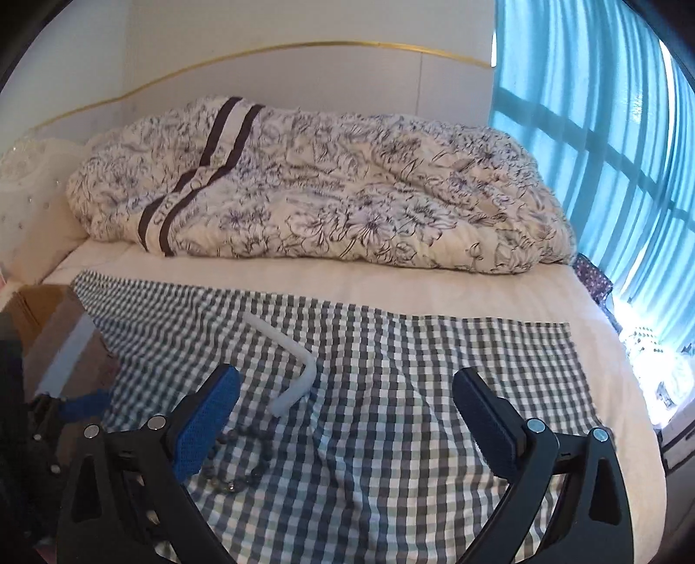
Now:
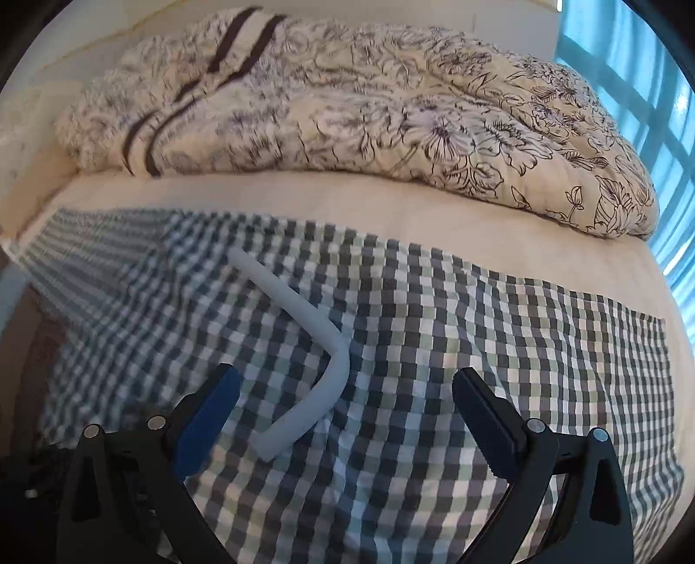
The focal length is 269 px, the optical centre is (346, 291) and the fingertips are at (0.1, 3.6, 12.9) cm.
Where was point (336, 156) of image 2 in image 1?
[304, 249]
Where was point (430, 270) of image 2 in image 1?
[359, 318]
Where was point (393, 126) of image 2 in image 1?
[340, 226]
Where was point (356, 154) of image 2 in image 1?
[317, 247]
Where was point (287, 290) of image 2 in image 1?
[280, 334]
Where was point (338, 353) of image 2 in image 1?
[310, 363]
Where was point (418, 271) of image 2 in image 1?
[353, 319]
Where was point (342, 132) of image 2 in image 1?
[307, 232]
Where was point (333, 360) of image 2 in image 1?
[307, 366]
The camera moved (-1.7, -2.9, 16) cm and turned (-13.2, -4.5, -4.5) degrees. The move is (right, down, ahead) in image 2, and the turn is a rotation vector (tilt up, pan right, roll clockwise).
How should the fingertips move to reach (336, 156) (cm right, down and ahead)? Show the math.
Same point in image 1: (304, 249)
Lens distortion: too large to triangulate
Depth by eye ≈ 28.8 cm
Right of the camera ≈ -1.2 cm
Down from the camera ≈ -15.9 cm
Offset = (right, down, depth) − fingertips = (-1.2, -15.9, 28.8) − (0.1, 3.6, 12.9) = (-1.3, -19.5, 15.9) cm
Between the fingers? no
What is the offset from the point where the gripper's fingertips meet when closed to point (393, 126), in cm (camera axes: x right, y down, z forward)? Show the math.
Same point in image 1: (340, 226)
Lens distortion: too large to triangulate
Depth by eye ≈ 26.0 cm
Right of the camera ≈ 5.3 cm
Down from the camera ≈ -18.7 cm
Offset = (right, down, depth) − fingertips = (5.3, -18.7, 26.0) − (0.1, 3.6, 12.9) = (5.2, -22.3, 13.1) cm
Between the fingers? no
